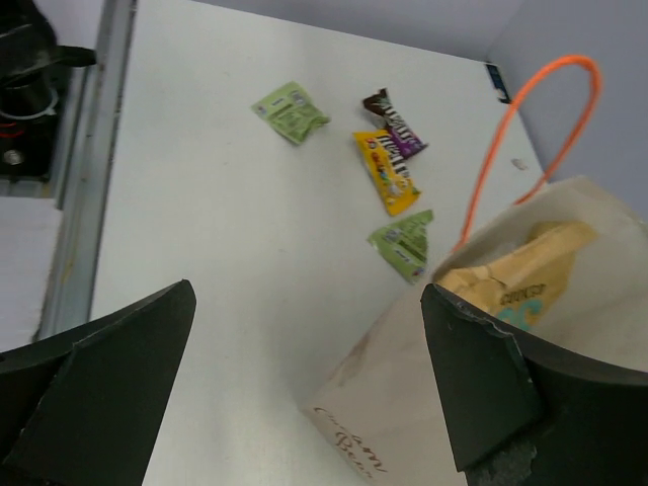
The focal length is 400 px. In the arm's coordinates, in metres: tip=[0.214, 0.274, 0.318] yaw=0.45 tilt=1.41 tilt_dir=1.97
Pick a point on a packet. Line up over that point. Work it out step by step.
Packet: pixel (516, 284)
Where the gripper would land: (224, 404)
Error right in the picture ≈ 0.168 m
Error up in the picture ≈ 0.056 m
Picture right, in the arm's axes = (cos(yaw), sin(yaw)) = (cos(0.45), sin(0.45)) = (0.900, 0.435)
Picture up, in the arm's axes = (-sin(yaw), cos(yaw)) = (-0.435, 0.900)
Move = error right · picture right + error up · picture up = 0.168 · (0.900, 0.435) + 0.056 · (-0.435, 0.900) = (0.127, 0.123) m
Goal = tip + move = (0.214, 0.274) + (0.127, 0.123) = (0.341, 0.397) m
Length of the move = √(0.127² + 0.123²) = 0.177 m
Lined up already (within 0.02 m)? 0.177 ≥ 0.02, so no
